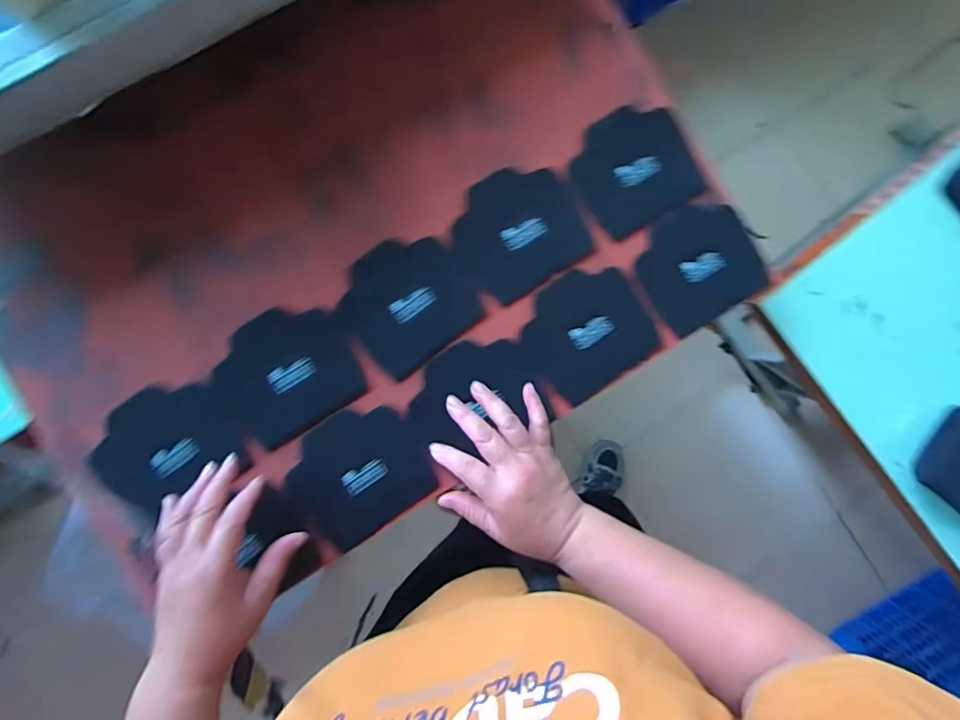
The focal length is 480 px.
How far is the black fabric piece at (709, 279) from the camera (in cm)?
49.8
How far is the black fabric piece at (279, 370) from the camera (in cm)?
47.4
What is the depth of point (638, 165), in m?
0.493
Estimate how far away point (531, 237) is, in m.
0.487
